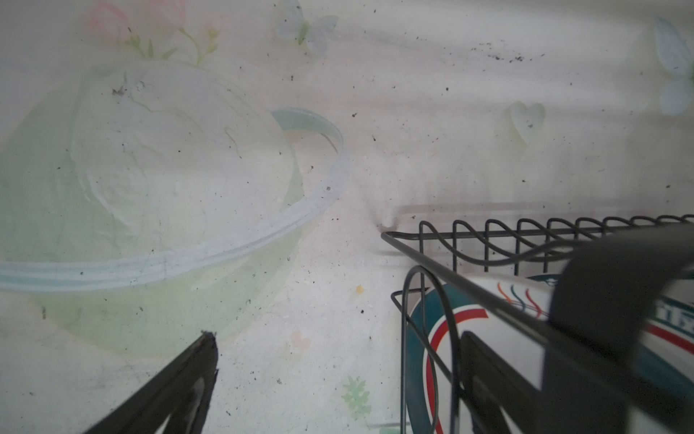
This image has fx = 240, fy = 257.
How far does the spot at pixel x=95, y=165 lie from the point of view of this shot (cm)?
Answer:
Approximately 16.4 centimetres.
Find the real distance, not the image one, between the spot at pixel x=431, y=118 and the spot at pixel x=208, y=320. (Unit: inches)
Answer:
approx 8.8 inches
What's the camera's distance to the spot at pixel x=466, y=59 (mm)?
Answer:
The spot at pixel x=466, y=59 sits about 197 millimetres away.
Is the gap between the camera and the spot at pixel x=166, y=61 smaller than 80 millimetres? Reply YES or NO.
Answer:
NO
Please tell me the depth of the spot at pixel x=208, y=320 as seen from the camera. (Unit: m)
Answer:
Depth: 0.179 metres.
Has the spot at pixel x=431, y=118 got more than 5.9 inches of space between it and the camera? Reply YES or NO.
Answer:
YES
